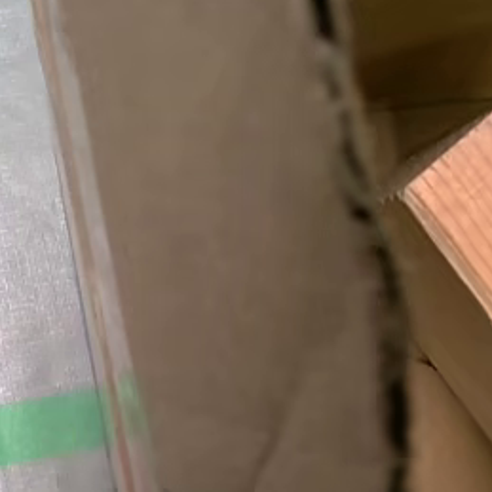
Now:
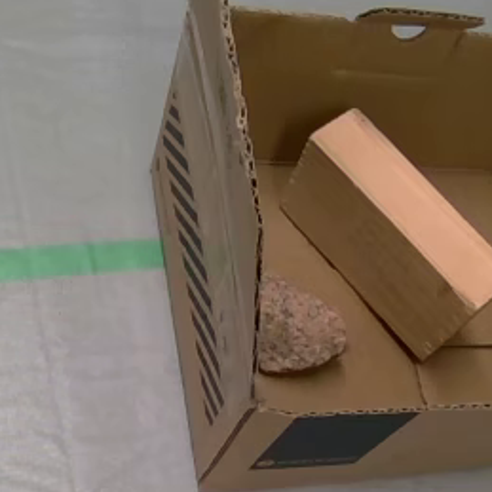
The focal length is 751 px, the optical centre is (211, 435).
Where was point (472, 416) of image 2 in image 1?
out of view
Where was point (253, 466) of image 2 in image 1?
out of view
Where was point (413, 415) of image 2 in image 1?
out of view
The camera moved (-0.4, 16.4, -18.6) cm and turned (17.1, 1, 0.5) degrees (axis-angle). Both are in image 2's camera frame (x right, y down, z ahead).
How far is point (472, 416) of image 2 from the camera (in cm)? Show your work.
Same point in image 1: out of view, so can't triangulate
Depth ≈ 31.0 cm
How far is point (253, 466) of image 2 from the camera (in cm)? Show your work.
Same point in image 1: out of view, so can't triangulate
Depth ≈ 33.7 cm
